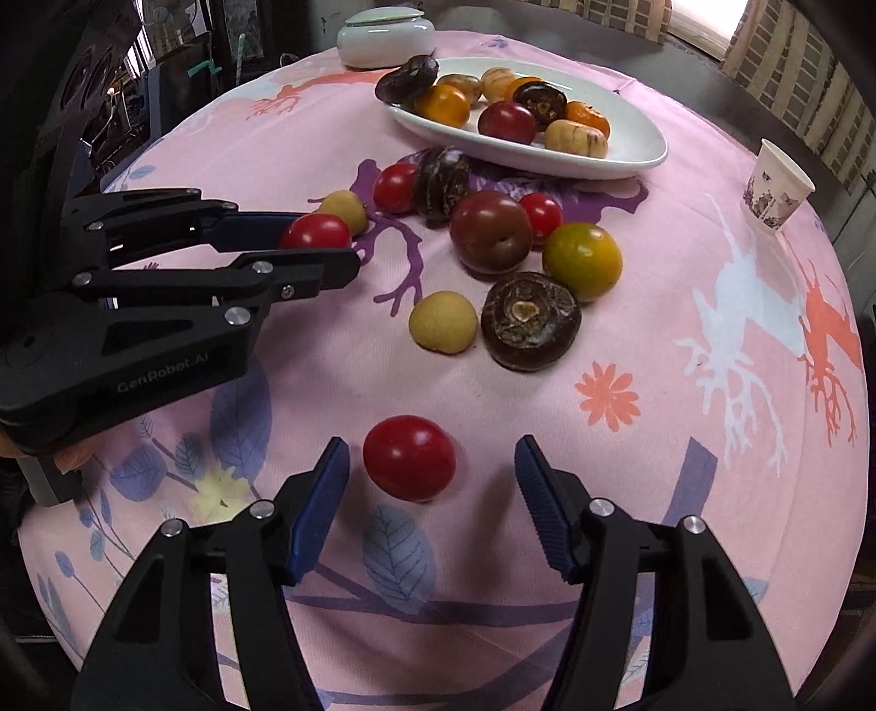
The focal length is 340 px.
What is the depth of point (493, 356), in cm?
14.4
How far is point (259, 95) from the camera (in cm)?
29.7
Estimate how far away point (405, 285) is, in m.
0.16
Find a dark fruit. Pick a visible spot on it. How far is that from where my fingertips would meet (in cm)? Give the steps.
Where the fingertips would meet: pixel (436, 449), depth ≈ 12.9 cm
Dark fruit: pixel (530, 317), depth ≈ 13.1 cm
Ahead = object depth - fingertip depth = 13.1 - 12.9 = 0.2 cm
Right of the fingertips ≈ 3.8 cm
Down from the fingertips ≈ -5.2 cm
Straight-line distance = √(ahead² + right² + down²) = √(0.2² + 3.8² + (-5.2)²) = 6.4 cm
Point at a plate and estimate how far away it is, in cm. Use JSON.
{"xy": [637, 144], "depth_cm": 21.3}
